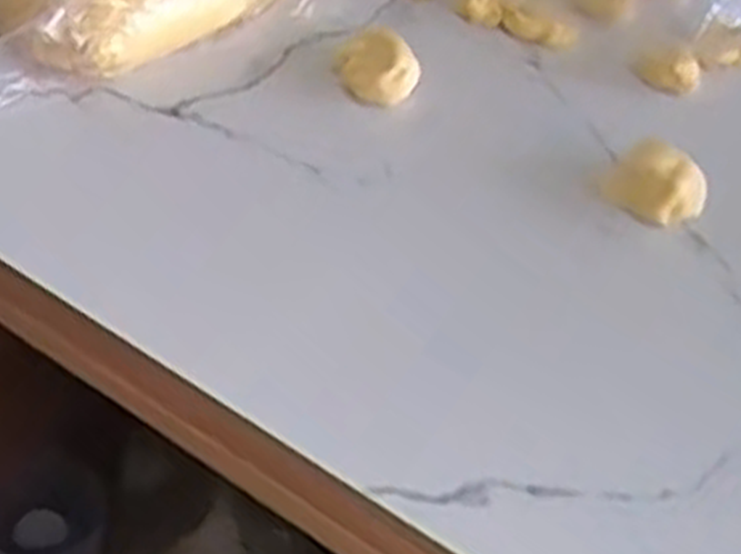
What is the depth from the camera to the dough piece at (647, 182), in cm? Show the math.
Opposite edges: (616, 161), (702, 212)
True size across the line of sight ≈ 4.4 cm
Apparent size = √((702 - 616)² + (212 - 161)²) = 100 px
Focal length ≈ 1150 px
Distance = focal length × true size / apparent size = 1150 × 4.4 / 100 = 50.6 cm
